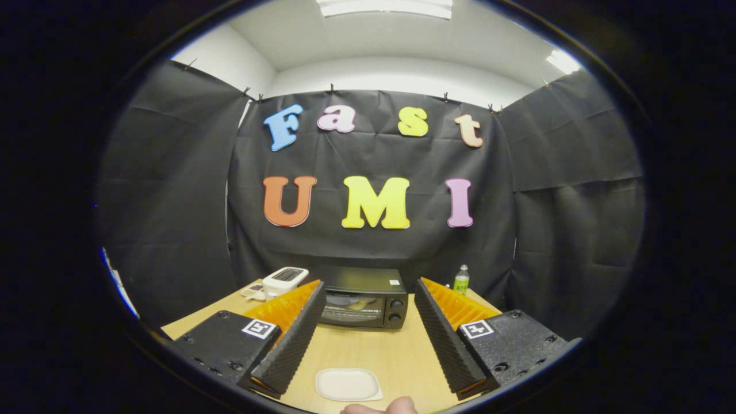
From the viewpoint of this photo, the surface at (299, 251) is 87.5 cm away.
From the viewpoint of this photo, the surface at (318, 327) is 47.6 cm away.
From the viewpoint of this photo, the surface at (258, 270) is 86.8 cm away.
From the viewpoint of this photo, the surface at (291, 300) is 10.3 cm away.
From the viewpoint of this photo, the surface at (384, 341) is 41.7 cm away.
